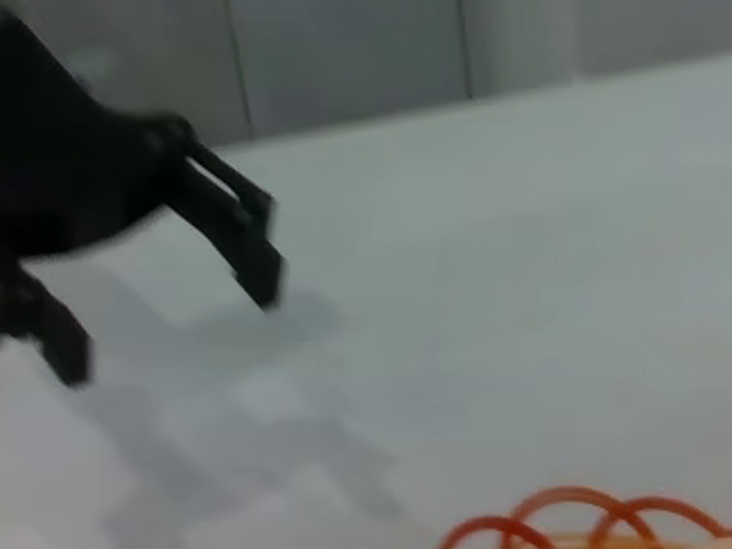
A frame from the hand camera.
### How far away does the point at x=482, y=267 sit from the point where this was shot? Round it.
64 centimetres

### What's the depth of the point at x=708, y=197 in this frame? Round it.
69 centimetres

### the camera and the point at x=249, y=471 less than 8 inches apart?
No

